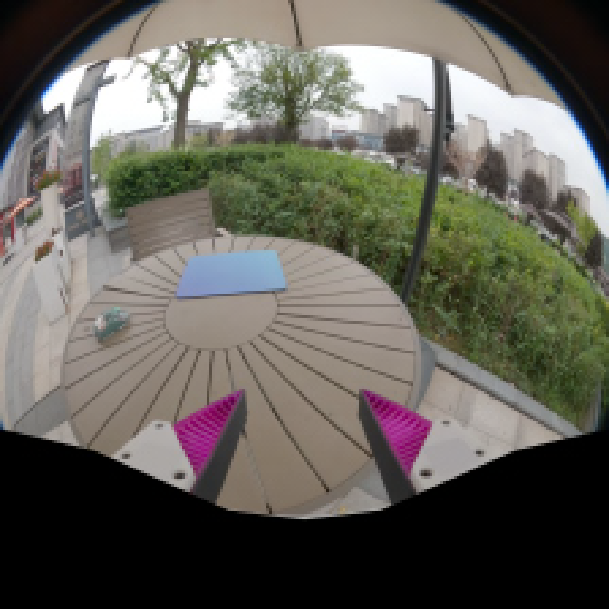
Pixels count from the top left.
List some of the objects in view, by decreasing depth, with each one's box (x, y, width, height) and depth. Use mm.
1. brown wooden chair: [128, 190, 87, 71], 975 mm
2. blue rectangular mat: [177, 250, 111, 49], 579 mm
3. teal patterned object: [95, 307, 35, 36], 369 mm

